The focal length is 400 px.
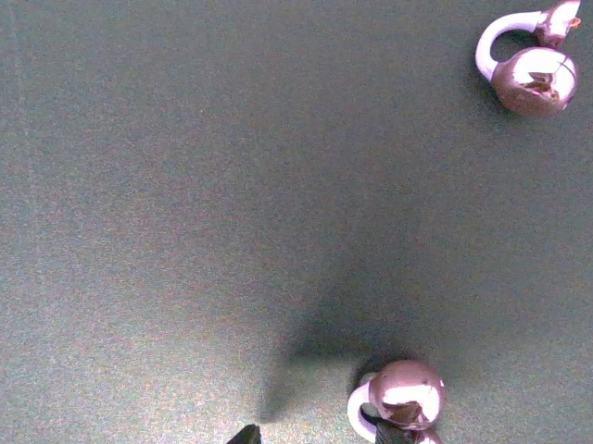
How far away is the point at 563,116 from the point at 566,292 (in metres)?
0.05

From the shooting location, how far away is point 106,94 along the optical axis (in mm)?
115

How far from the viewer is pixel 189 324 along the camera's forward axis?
11.6 cm

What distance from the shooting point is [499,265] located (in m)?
0.11

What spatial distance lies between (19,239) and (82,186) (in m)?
0.03

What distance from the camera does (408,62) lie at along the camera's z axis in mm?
109

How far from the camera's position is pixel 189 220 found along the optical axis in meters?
0.12

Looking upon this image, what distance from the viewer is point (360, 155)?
111mm

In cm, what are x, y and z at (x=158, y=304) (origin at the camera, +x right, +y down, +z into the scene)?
(-4.0, 2.4, 11.7)

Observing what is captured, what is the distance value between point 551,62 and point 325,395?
0.10 meters

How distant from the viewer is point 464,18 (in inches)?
4.23

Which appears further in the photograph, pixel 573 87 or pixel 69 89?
pixel 69 89

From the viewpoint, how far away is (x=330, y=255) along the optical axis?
0.11m

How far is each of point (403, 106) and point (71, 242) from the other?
102 millimetres

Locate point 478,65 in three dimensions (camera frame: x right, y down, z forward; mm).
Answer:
(48, -41, 104)

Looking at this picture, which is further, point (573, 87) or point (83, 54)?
point (83, 54)

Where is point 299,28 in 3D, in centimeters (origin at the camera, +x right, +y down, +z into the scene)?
(0.1, -5.4, 11.1)

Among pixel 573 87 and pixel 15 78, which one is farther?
pixel 15 78

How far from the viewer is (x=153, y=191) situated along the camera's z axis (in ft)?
0.38

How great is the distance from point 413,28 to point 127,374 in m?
0.13

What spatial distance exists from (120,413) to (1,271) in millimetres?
55
